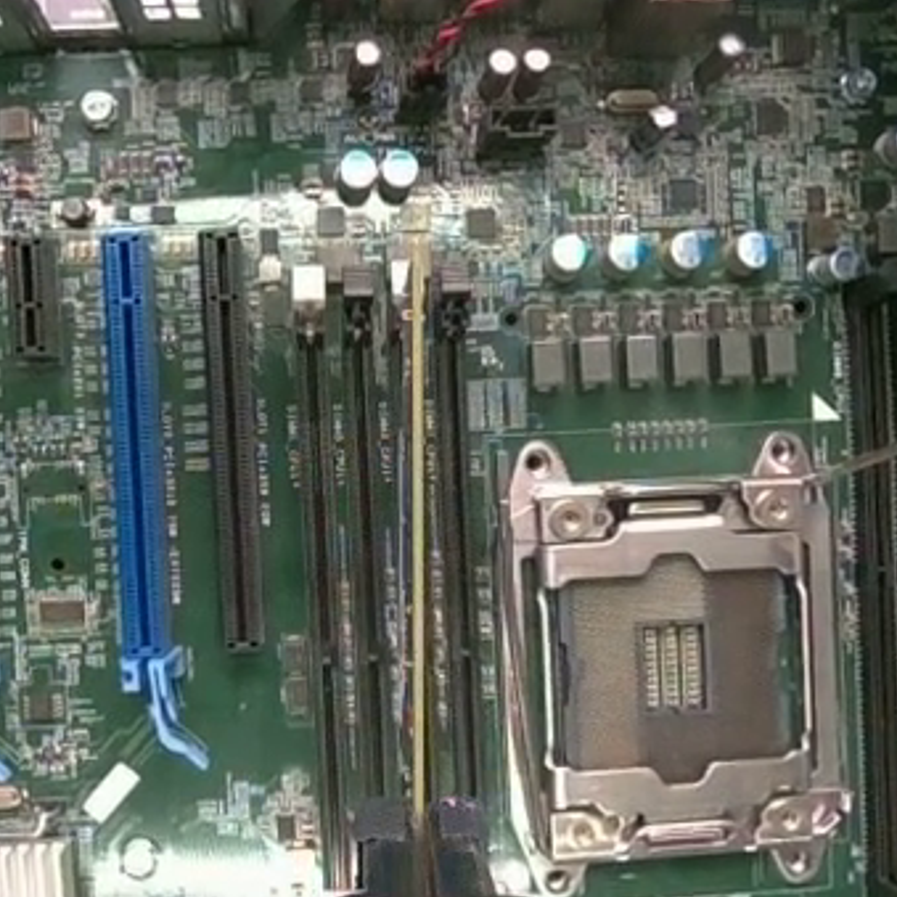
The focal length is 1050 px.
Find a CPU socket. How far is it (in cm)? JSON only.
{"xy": [668, 607], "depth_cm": 23.3}
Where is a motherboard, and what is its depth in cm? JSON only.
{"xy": [297, 440], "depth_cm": 23.1}
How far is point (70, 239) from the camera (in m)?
0.229
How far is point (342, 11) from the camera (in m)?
0.228
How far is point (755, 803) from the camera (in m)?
0.232
